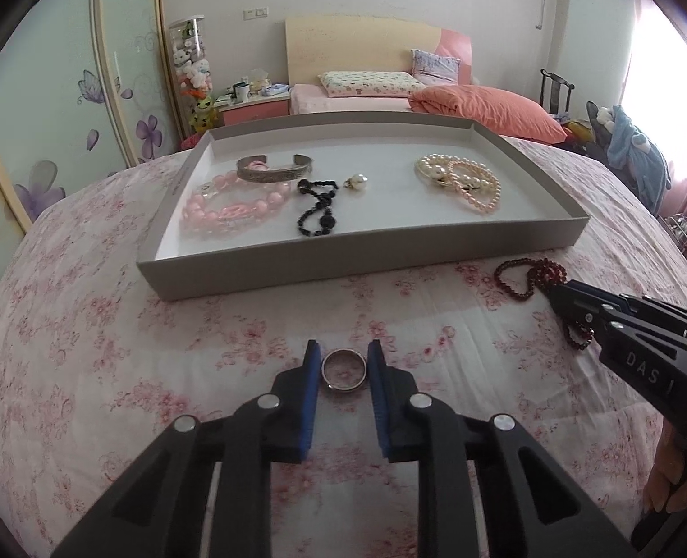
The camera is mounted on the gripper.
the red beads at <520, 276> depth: 16.1 centimeters
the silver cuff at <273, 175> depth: 19.7 centimeters
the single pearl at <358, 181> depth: 20.7 centimeters
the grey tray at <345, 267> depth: 14.9 centimeters
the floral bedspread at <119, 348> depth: 12.1 centimeters
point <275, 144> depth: 26.7 centimeters
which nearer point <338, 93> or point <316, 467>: point <316, 467>
